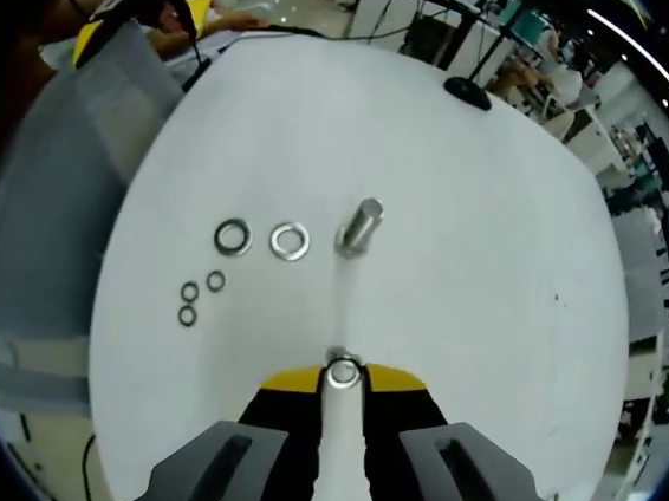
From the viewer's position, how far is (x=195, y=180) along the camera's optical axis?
22.5cm

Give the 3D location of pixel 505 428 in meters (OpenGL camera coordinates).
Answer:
(0.207, -0.213, -0.192)

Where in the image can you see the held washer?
[342,375]

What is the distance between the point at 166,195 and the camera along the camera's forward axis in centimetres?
21.4

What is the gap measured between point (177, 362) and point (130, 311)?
6.9 centimetres

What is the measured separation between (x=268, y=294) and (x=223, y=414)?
113 millimetres

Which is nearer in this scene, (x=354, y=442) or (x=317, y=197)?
(x=354, y=442)

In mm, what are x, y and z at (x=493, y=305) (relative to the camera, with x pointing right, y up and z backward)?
(180, -61, -238)

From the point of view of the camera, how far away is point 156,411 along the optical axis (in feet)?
0.48

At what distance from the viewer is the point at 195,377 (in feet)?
0.55

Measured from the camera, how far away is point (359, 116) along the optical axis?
0.963 feet

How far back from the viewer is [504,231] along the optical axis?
277mm

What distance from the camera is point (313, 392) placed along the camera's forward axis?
0.08 metres

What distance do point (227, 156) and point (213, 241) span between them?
0.10 meters

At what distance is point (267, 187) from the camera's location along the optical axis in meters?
0.23

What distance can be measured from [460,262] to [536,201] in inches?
9.49

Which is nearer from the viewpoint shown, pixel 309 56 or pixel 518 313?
pixel 518 313

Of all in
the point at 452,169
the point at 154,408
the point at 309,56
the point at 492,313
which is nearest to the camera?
the point at 154,408
